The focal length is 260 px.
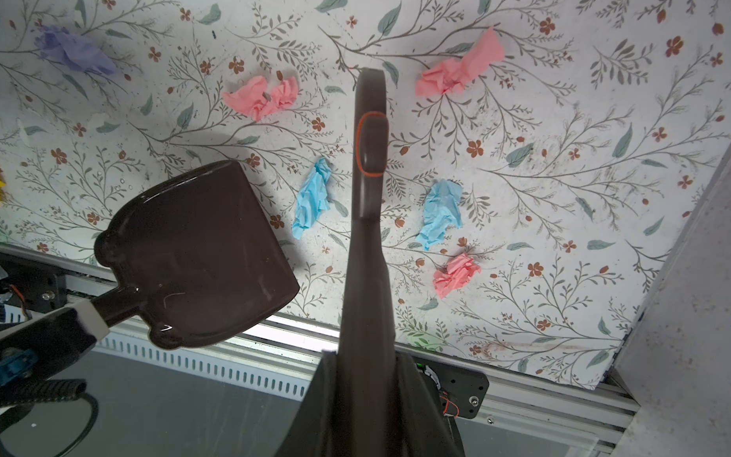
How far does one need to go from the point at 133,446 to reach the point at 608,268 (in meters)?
0.766

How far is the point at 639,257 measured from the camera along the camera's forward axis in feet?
1.039

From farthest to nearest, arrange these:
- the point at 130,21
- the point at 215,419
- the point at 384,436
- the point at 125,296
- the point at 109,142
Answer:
1. the point at 215,419
2. the point at 109,142
3. the point at 130,21
4. the point at 125,296
5. the point at 384,436

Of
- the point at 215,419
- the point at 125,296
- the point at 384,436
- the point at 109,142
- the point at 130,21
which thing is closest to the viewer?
the point at 384,436

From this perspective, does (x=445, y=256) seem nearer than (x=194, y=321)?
No

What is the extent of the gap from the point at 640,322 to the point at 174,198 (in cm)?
63.2

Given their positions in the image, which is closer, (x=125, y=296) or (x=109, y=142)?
(x=125, y=296)

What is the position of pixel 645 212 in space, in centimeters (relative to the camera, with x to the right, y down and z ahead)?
(32.5, -1.8, 30.2)

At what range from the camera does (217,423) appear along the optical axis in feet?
1.418

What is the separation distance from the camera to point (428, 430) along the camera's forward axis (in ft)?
0.209

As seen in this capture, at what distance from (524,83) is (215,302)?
0.394m

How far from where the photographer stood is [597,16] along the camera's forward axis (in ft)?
0.834

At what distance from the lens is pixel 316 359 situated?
386 millimetres

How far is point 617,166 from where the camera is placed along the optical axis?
0.291m

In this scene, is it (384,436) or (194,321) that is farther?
(194,321)

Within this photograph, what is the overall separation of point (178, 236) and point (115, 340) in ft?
0.878

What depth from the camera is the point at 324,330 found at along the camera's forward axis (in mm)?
373

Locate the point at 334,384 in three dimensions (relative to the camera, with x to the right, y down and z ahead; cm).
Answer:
(-0.9, 4.4, 8.1)

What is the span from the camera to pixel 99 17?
283 millimetres

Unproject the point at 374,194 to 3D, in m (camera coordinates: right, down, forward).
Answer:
(0.005, -0.016, 0.130)

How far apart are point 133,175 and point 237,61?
7.46 inches

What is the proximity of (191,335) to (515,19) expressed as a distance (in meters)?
0.450

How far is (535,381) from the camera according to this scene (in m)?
0.373
